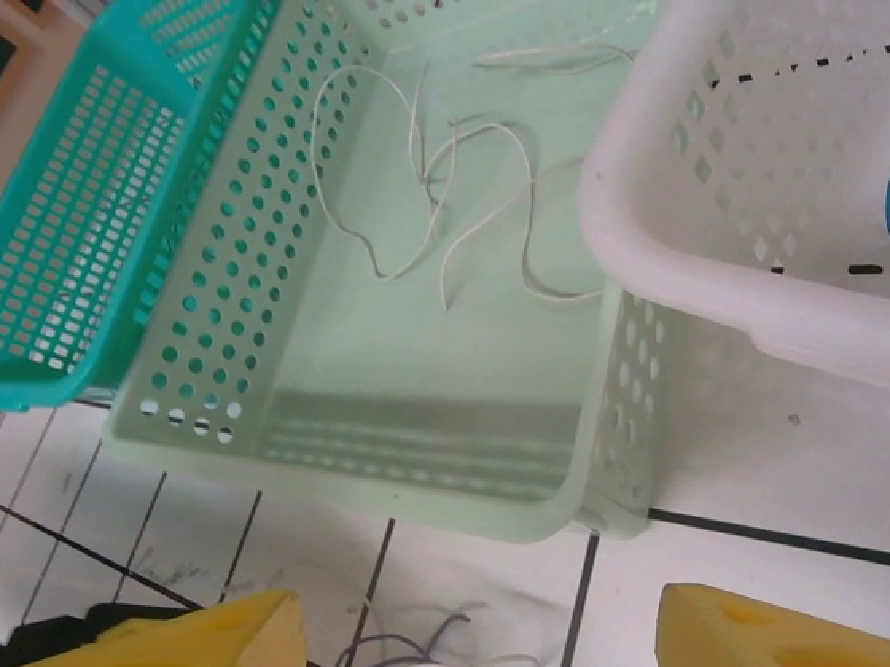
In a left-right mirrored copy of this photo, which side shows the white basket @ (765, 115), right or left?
left
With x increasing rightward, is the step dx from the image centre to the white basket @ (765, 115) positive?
yes
